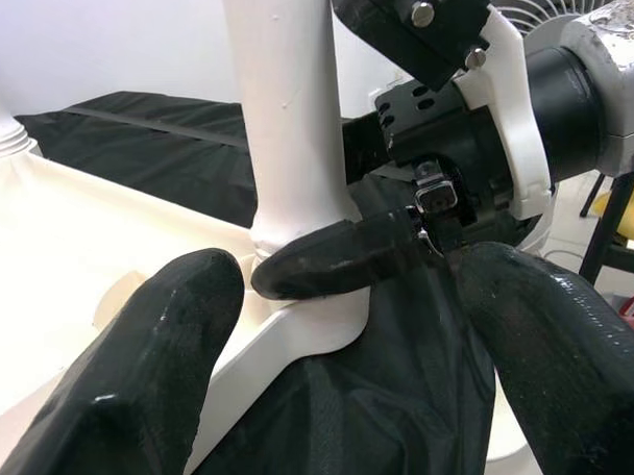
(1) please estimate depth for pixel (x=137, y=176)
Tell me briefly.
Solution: Along the camera's viewing axis, pixel (x=137, y=176) is 32.0 centimeters out.
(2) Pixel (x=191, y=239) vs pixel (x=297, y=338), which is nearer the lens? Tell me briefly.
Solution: Weighing pixel (x=191, y=239) against pixel (x=297, y=338) for camera distance, the nearer is pixel (x=297, y=338).
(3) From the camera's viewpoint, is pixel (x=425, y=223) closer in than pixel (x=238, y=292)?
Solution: no
